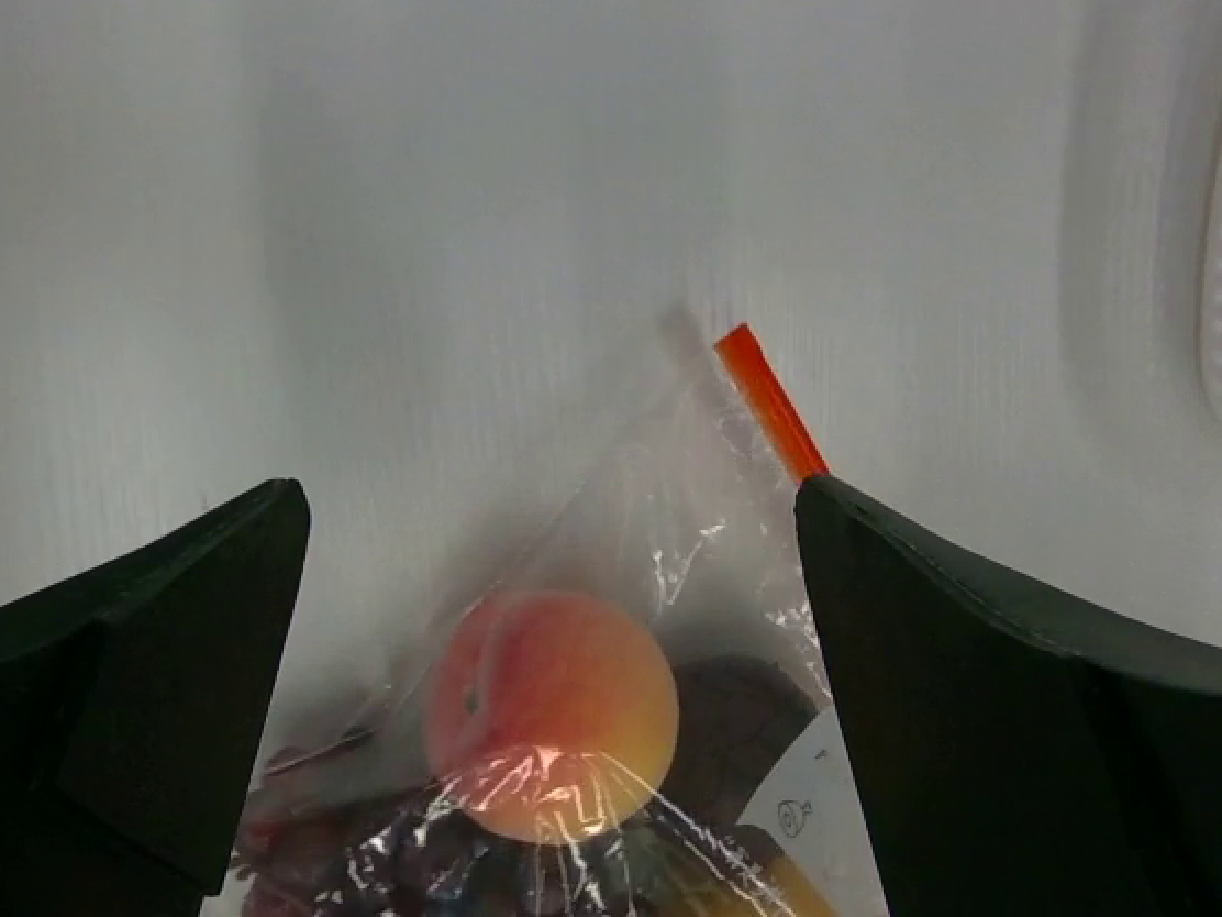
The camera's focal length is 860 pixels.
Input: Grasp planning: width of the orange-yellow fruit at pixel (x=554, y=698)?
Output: Approximately 3.1 inches
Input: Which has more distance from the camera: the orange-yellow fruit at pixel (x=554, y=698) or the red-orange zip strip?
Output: The red-orange zip strip
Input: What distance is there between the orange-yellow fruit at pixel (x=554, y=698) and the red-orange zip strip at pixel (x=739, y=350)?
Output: Approximately 5.2 inches
